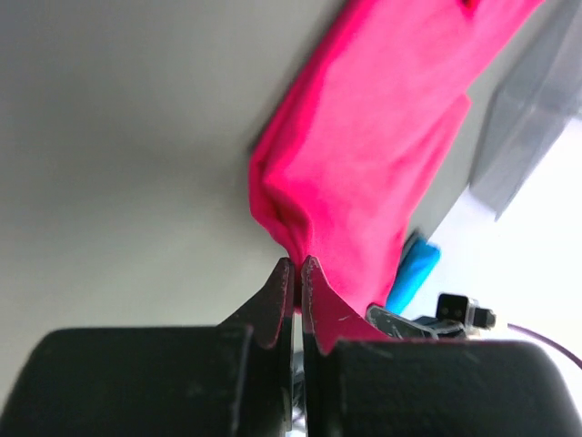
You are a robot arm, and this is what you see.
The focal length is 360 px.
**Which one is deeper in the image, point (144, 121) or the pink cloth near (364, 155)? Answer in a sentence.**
Between the pink cloth near (364, 155) and point (144, 121), the more distant from the lens is the pink cloth near (364, 155).

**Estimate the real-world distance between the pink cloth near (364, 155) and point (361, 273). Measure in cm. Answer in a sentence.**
A straight line from the pink cloth near (364, 155) to point (361, 273) would be 10 cm long.

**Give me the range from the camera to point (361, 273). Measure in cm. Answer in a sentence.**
From the viewpoint of this photo, point (361, 273) is 28 cm away.

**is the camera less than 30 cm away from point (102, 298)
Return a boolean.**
True

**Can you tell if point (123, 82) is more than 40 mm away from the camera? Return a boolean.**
True

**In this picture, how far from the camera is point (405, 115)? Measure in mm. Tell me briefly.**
The camera sees point (405, 115) at a depth of 244 mm.

